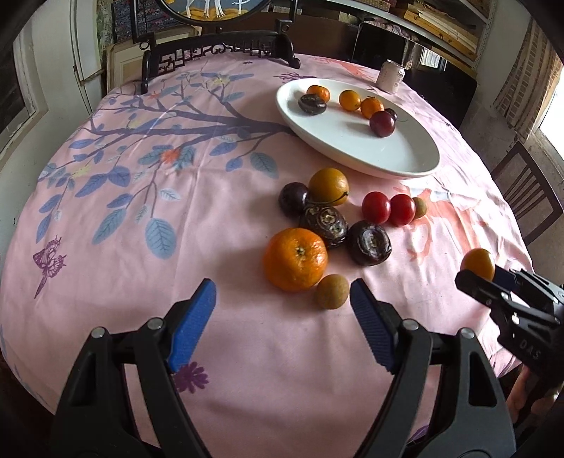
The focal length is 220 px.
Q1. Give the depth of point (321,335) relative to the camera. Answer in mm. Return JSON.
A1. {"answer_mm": 137}

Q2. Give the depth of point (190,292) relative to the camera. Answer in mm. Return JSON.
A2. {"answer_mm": 142}

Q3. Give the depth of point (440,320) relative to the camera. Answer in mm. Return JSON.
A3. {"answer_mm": 147}

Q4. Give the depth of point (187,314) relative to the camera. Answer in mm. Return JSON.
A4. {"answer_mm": 81}

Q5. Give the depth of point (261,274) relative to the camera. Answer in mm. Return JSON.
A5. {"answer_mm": 158}

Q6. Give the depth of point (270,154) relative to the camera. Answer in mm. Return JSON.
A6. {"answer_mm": 234}

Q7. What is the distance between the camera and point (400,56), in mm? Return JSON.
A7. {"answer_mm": 1699}

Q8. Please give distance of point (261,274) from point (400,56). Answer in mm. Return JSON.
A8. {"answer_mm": 2903}

